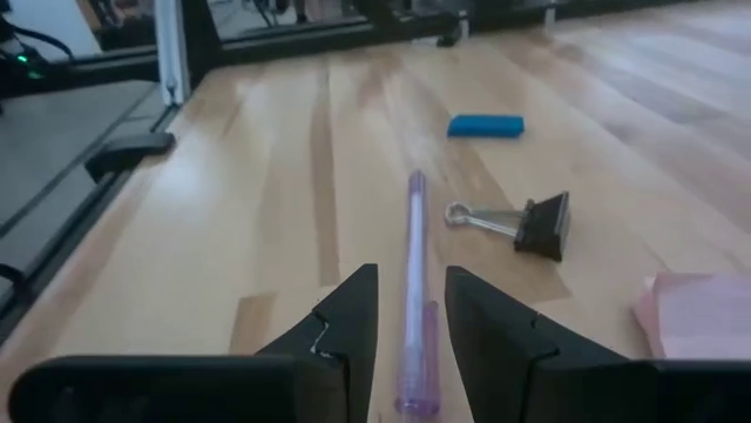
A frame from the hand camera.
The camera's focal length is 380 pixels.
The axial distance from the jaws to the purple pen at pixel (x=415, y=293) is 0.035 meters.
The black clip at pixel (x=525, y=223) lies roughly 0.088 meters from the fingertips.
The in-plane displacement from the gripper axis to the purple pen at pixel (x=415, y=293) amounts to 0.005 meters to the right and 0.027 meters down.
